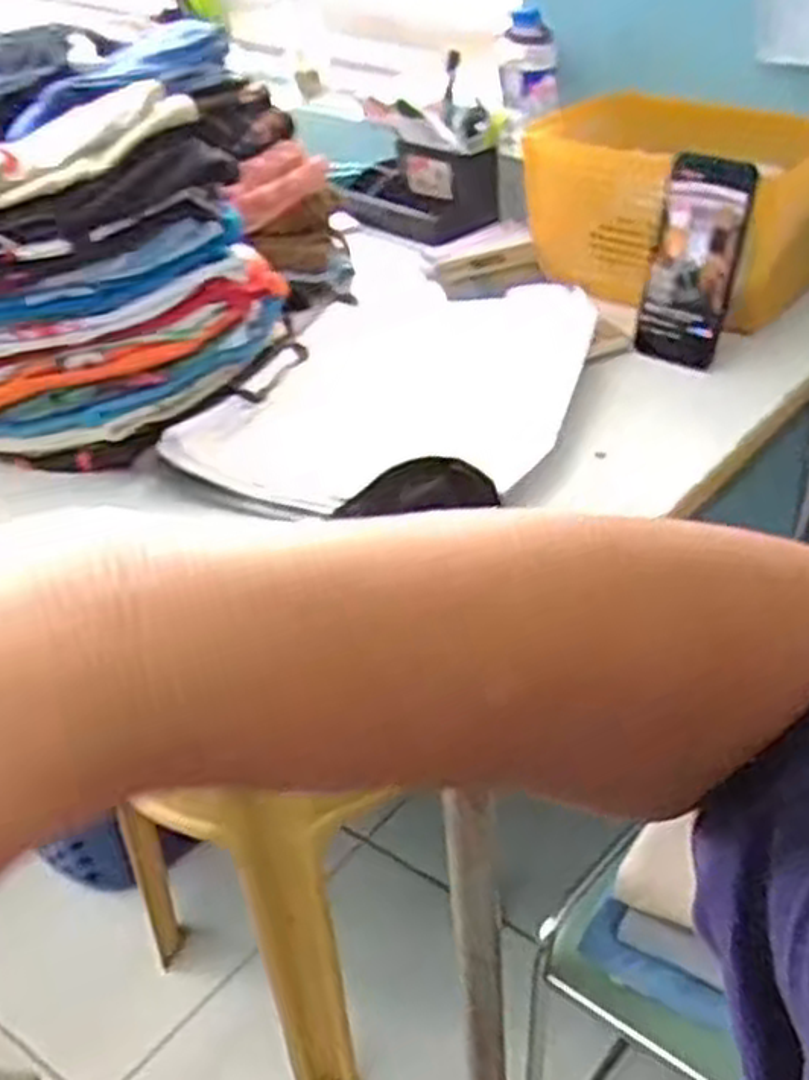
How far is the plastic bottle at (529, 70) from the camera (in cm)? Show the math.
Opposite edges: (525, 6), (528, 120)
Physical size across the view ≈ 11.2 cm
Size in the image = √((528 − 525)² + (120 − 6)²) = 114 px
Focal length ≈ 1070 px
Depth = focal length × physical size / size in the image = 1070 × 11.2 / 114 = 105.1 cm
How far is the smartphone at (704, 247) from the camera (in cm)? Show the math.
Opposite edges: (718, 156), (672, 363)
Physical size across the view ≈ 17.1 cm
Size in the image = √((718 − 672)² + (363 − 156)²) = 212 px
Depth = focal length × physical size / size in the image = 1070 × 17.1 / 212 = 86.3 cm
